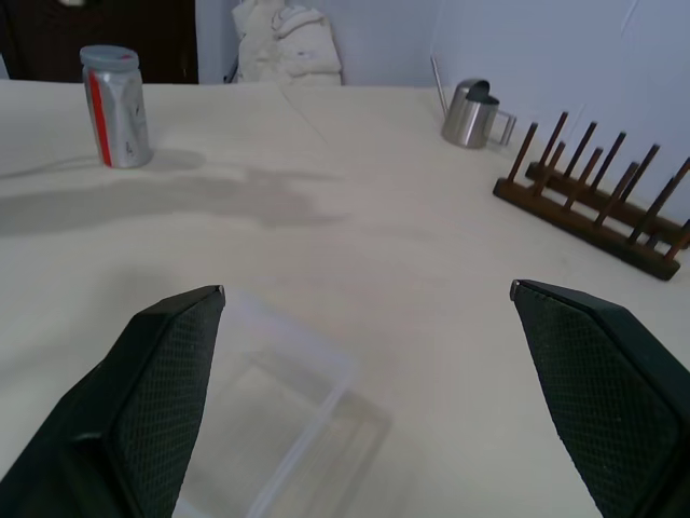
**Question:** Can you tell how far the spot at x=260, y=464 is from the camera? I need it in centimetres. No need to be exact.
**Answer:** 24 cm.

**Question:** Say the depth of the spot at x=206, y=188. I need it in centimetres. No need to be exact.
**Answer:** It's roughly 45 cm from the lens.

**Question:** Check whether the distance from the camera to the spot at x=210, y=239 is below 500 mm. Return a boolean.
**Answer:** true

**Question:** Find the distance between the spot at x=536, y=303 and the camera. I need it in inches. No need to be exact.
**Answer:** Roughly 4 in.

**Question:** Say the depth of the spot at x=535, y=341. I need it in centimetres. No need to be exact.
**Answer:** About 9 cm from the camera.

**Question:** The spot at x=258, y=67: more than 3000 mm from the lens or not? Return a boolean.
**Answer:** false

